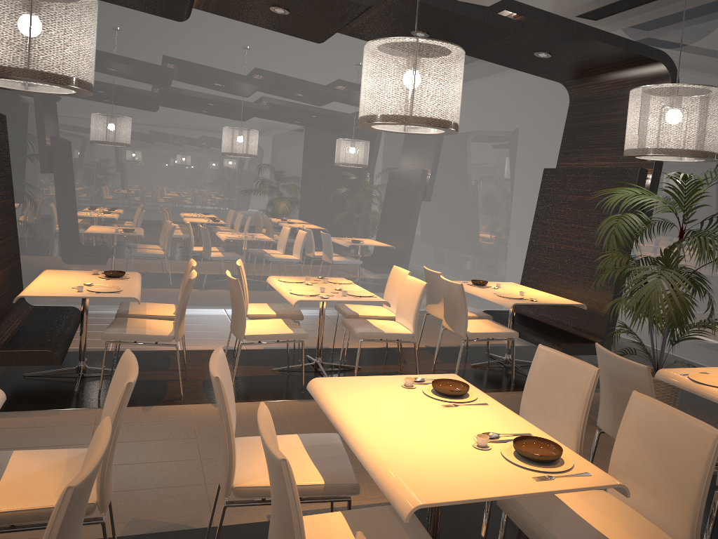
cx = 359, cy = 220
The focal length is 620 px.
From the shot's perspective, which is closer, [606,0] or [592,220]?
[592,220]

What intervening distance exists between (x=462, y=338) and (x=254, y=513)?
434cm

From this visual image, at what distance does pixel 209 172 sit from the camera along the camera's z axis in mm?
7182

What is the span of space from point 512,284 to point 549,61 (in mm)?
2270

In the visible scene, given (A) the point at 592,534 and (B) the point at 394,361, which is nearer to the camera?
(A) the point at 592,534

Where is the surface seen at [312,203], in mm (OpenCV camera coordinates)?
(-572, -206, 7605)

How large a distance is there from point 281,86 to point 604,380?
525cm

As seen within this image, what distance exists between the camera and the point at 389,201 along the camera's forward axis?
7932mm

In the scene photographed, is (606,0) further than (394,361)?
Yes

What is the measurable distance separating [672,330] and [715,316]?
1260 millimetres

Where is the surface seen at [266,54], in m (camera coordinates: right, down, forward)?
(-1.08, -1.95, 7.29)

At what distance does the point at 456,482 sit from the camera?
1908 mm

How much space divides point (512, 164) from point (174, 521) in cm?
669

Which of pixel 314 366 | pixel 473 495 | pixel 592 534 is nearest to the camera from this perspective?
pixel 473 495

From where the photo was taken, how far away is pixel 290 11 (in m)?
5.04

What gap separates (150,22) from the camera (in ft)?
22.5

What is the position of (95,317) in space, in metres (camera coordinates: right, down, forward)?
(-2.84, 1.04, 6.67)

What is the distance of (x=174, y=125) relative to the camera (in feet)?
23.0

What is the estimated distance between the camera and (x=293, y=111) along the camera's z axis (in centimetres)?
745

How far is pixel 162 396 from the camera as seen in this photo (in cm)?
447

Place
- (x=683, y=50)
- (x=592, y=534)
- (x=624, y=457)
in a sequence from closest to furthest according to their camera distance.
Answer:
(x=592, y=534) → (x=624, y=457) → (x=683, y=50)

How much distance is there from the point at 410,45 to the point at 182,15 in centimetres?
256

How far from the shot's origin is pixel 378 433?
2.24 metres
